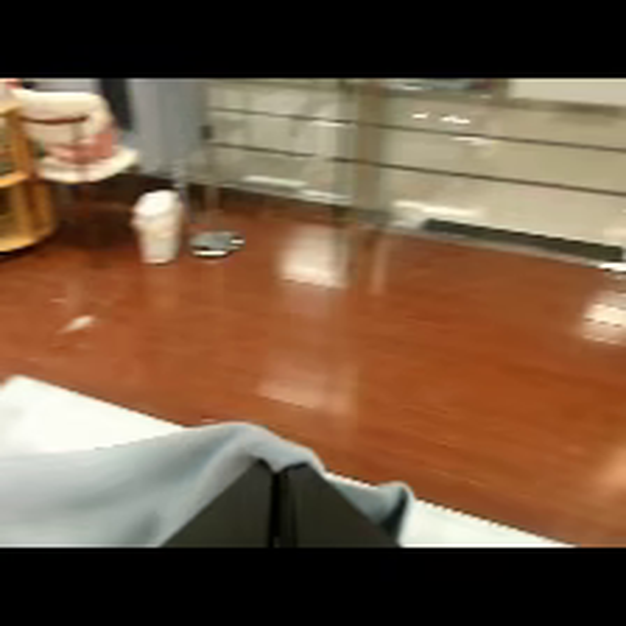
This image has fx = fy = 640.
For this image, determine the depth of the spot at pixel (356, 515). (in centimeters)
I'd say 14.9 centimeters.
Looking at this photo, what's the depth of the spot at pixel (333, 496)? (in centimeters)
Roughly 16.0 centimeters.
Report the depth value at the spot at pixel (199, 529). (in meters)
0.138 meters or so.
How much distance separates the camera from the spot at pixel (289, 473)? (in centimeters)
Roughly 17.6 centimeters from the viewpoint.
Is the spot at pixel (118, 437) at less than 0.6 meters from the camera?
no
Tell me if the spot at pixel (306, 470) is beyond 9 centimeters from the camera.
yes
